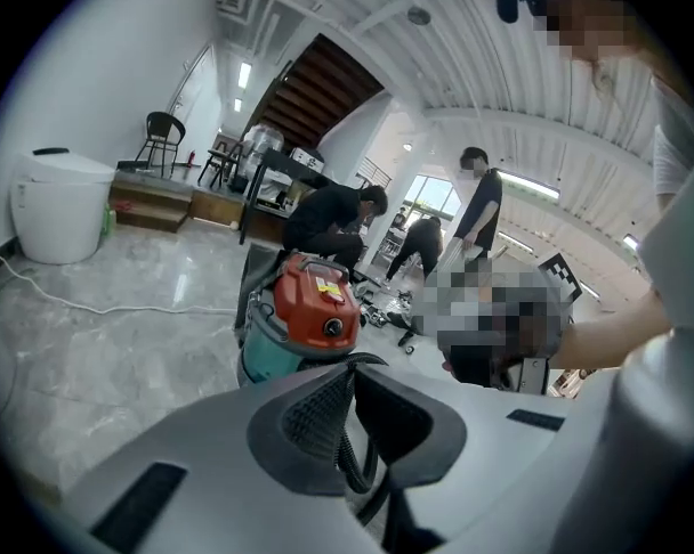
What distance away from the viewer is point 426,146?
7.835 feet

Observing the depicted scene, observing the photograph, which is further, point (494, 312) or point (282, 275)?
point (282, 275)

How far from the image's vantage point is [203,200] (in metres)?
1.354

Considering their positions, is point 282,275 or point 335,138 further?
point 335,138

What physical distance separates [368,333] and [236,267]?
996mm

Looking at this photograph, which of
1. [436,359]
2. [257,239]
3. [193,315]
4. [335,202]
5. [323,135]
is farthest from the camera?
[323,135]

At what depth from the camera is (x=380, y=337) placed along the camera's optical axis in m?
1.114

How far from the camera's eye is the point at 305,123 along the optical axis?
259.6 centimetres

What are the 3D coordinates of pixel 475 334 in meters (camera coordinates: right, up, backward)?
(0.114, -0.051, -0.128)

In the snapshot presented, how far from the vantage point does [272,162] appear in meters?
1.187

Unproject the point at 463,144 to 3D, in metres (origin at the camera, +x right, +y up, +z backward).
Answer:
(2.064, 2.393, -2.271)

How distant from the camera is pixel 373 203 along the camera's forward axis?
119.6 cm

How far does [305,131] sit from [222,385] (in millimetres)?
4072

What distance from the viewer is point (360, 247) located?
1163mm

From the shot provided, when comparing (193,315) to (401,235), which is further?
(401,235)

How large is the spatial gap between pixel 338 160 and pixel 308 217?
2123mm

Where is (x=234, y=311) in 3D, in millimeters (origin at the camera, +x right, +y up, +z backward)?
(-527, -161, -722)

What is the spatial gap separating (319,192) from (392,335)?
3.767ft

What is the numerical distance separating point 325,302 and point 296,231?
2.768 ft

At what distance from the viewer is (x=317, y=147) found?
10.431ft

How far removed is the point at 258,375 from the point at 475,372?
0.485 metres

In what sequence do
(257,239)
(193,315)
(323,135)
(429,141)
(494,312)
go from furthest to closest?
1. (323,135)
2. (429,141)
3. (257,239)
4. (193,315)
5. (494,312)

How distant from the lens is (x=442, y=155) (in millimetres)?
2748
